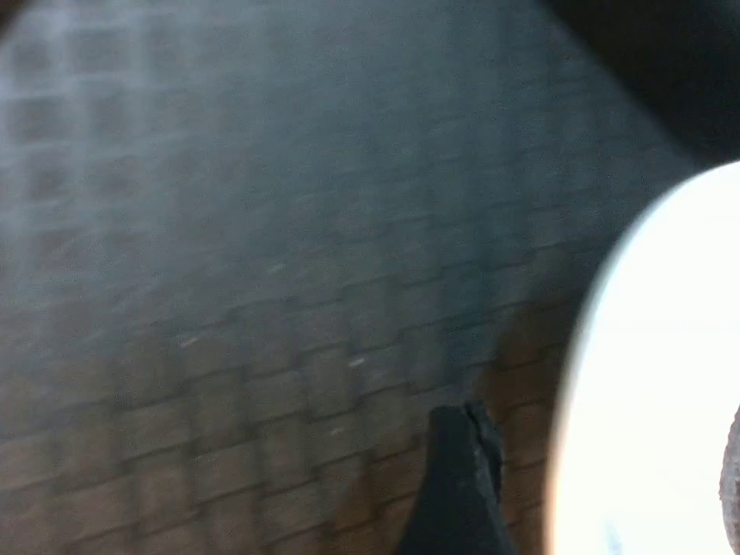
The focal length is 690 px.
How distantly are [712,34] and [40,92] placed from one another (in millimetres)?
161

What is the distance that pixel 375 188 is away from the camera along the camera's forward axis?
14.6 cm

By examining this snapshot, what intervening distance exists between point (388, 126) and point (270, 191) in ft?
0.10

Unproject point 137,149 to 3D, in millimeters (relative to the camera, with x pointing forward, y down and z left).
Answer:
(126, -23, 42)

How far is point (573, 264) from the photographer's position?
0.550 ft

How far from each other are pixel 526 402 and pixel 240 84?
9.3cm

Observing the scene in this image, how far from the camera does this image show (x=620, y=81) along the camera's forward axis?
176 mm

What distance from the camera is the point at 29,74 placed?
119 mm

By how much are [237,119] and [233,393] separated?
53mm

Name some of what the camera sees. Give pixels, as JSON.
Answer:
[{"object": "dish", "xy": [703, 308]}]

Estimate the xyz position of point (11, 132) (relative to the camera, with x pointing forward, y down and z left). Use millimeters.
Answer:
(117, -25, 61)

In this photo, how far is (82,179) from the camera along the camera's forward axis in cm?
12.2

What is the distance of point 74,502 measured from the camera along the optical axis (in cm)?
11.9

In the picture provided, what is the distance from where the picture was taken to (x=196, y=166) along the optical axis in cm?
13.1

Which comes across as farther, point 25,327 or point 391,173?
point 391,173

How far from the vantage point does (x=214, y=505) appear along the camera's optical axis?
12.9 cm

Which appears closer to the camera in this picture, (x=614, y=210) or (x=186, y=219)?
(x=186, y=219)
